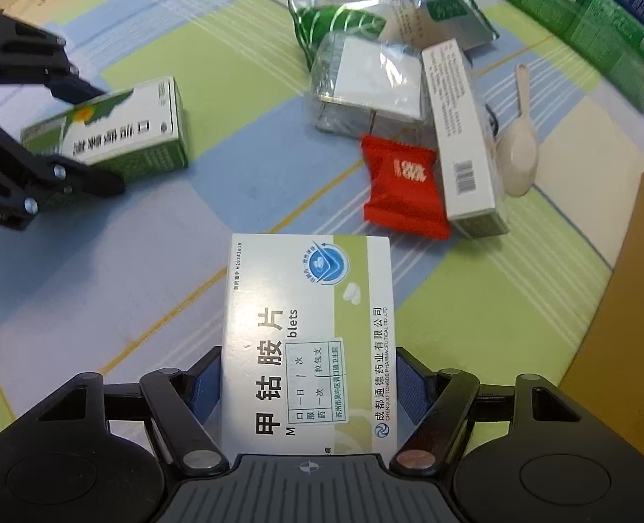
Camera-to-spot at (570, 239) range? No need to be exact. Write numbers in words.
Twenty centimetres

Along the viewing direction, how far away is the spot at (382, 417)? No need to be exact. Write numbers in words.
Eleven centimetres

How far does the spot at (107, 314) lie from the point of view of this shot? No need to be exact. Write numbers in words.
Sixteen centimetres

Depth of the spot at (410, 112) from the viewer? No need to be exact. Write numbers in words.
Nineteen centimetres

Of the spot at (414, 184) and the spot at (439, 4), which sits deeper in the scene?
The spot at (439, 4)

